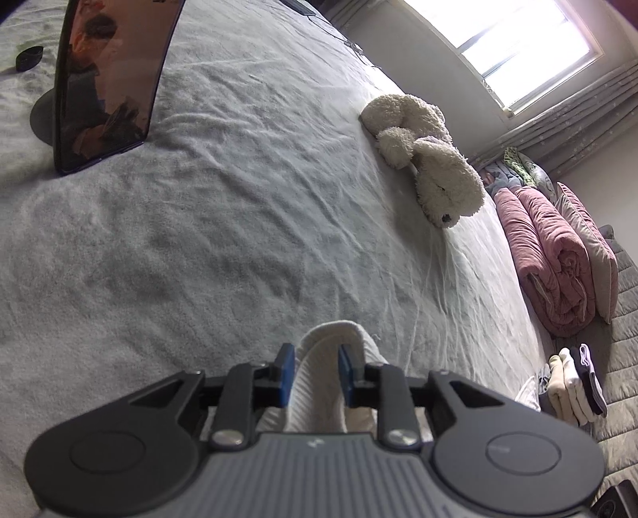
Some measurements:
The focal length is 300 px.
(1) Is the surface at (x=403, y=404) nearer to the camera than the surface at (x=147, y=264), or the other way round?
Solution: the surface at (x=403, y=404)
(2) between the surface at (x=201, y=282) and the surface at (x=367, y=284) which is further from camera
Solution: the surface at (x=367, y=284)
(3) Is the surface at (x=501, y=203) nearer to the point the photo was taken from than the surface at (x=408, y=284)?
Solution: no
(4) Let me know the depth of the surface at (x=240, y=54). Answer in centimetres.
Solution: 30.7 centimetres
(5) Estimate the real-world distance between the surface at (x=501, y=203) and the surface at (x=201, y=282). Answer in centimetres.
Solution: 142.8 centimetres
(6) Find the real distance, not the image one, between the surface at (x=147, y=264) and the surface at (x=403, y=404). Answer in centimetres.
Solution: 13.1 centimetres
